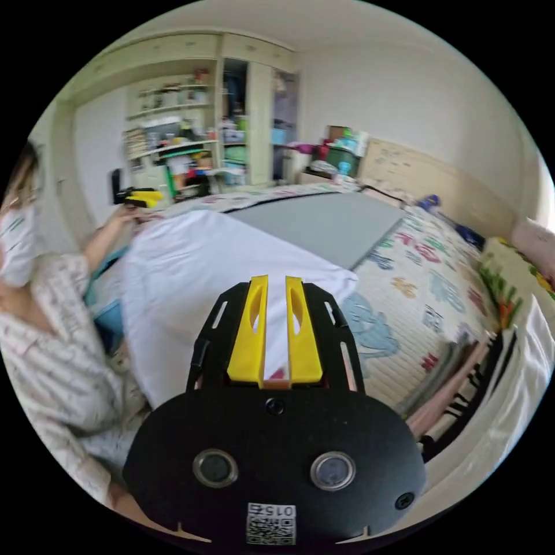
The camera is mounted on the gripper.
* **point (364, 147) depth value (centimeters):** 211.9
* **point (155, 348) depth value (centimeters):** 27.7
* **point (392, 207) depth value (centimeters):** 131.8
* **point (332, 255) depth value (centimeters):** 56.0
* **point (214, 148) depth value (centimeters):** 241.3
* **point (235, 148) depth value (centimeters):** 266.4
